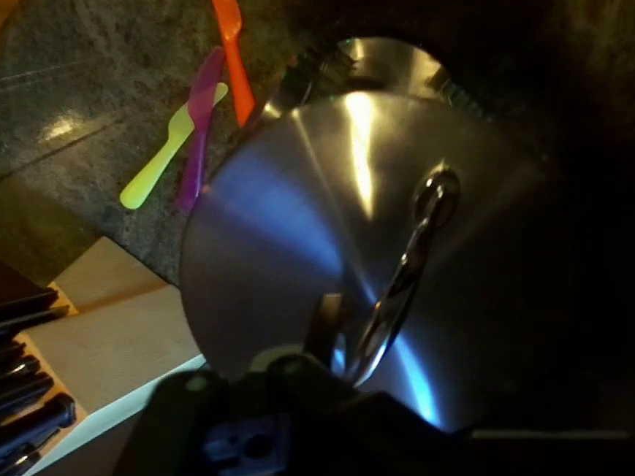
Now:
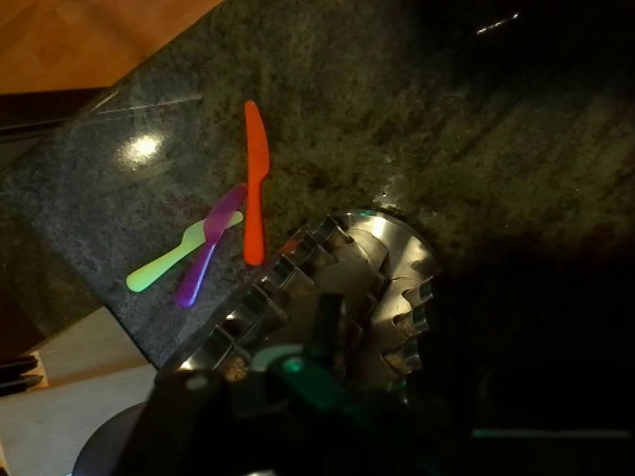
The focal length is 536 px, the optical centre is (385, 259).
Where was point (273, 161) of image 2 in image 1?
[244, 11]
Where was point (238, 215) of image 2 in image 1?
[222, 86]
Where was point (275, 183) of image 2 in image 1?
[252, 37]
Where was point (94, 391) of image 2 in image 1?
[127, 313]
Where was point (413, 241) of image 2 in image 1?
[419, 55]
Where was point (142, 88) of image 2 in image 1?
out of view
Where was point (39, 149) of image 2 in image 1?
out of view
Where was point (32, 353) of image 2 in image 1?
[48, 285]
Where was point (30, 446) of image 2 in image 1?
[83, 368]
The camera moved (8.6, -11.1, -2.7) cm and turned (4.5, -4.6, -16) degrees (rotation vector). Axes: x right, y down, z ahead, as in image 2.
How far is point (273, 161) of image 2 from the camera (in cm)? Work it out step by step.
Match in image 1: (244, 11)
Lens distortion: small
Without the rotation = (244, 11) rotated by (-4.5, 4.6, 16) degrees = (357, 41)
Shift in y = 41 - 161 = -120 px
Pixels from centre = 41 - 259 = -218 px
Depth = (focal length * move down - pixels from centre * move ahead) / shift = (536 * (-11.1) - (-218) * (-2.7)) / (-120) = (-5949.6 - 588.6) / (-120) = -6538.2 / (-120) = 54.5 cm
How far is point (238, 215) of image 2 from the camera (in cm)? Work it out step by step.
Match in image 1: (222, 86)
Lens distortion: small
Without the rotation = (222, 86) rotated by (-4.5, 4.6, 16) degrees = (316, 103)
Shift in y = 103 - 215 = -112 px
Pixels from centre = 103 - 259 = -156 px
Depth = (focal length * move down - pixels from centre * move ahead) / shift = (536 * (-11.1) - (-156) * (-2.7)) / (-112) = (-5949.6 - 421.2) / (-112) = -6370.8 / (-112) = 56.9 cm
